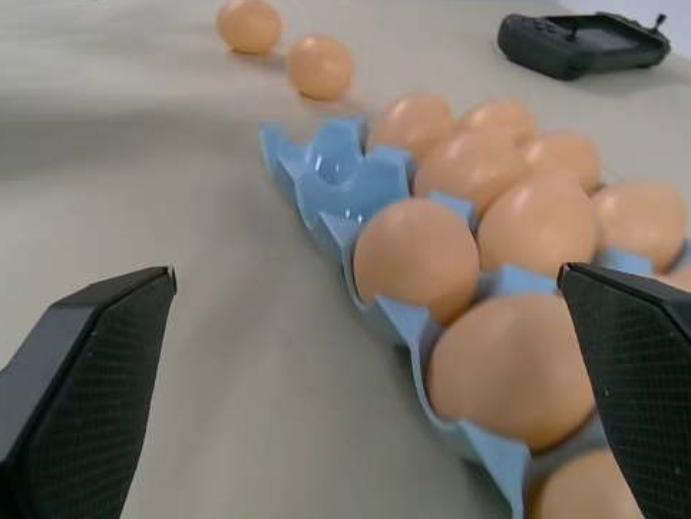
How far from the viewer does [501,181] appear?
232 millimetres

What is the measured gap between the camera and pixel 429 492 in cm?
16.1

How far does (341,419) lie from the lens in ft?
0.58

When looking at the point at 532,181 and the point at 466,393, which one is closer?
the point at 466,393

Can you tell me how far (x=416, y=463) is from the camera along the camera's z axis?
16.8 centimetres

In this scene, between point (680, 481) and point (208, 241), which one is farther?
point (208, 241)

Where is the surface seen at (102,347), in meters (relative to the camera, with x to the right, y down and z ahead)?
(-0.031, 0.011, 0.072)

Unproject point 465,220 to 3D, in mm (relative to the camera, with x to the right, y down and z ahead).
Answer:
(45, -15, 211)

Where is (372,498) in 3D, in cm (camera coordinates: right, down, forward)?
(0.7, 6.6, 15.7)

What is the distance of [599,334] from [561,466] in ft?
0.23

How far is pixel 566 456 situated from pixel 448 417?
32 mm

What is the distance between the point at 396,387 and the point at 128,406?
0.12 meters

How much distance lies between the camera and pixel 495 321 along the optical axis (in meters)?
0.16

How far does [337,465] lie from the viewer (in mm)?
164

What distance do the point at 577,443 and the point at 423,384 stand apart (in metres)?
0.04

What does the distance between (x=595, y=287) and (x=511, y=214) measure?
12.0 centimetres

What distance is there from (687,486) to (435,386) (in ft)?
0.30

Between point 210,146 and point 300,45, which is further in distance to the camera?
point 300,45

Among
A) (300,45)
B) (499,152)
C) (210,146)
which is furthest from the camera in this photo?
(300,45)

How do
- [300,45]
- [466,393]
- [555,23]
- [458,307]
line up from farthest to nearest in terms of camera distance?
[555,23], [300,45], [458,307], [466,393]

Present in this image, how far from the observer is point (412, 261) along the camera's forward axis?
7.01 inches

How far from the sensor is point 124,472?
0.254 feet

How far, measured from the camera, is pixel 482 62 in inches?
21.20
